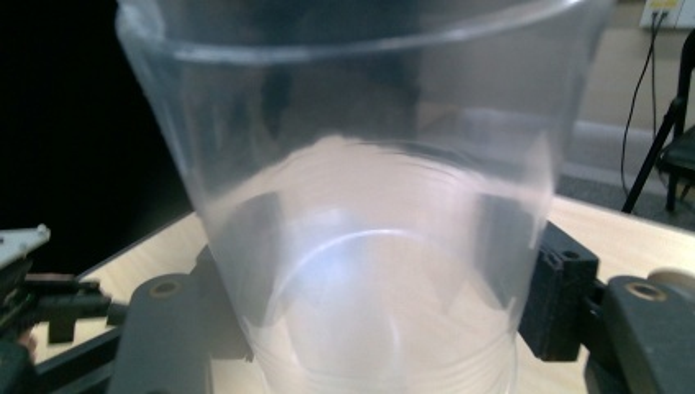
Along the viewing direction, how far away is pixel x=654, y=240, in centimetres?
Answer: It's about 36.3 centimetres away.
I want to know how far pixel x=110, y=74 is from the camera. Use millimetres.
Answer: That's 588 millimetres.
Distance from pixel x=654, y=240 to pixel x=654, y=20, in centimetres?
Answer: The distance is about 111.5 centimetres.
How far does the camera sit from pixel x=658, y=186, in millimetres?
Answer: That's 1204 millimetres.
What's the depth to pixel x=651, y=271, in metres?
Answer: 0.335 metres, roughly.
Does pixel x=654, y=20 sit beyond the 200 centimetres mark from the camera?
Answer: No
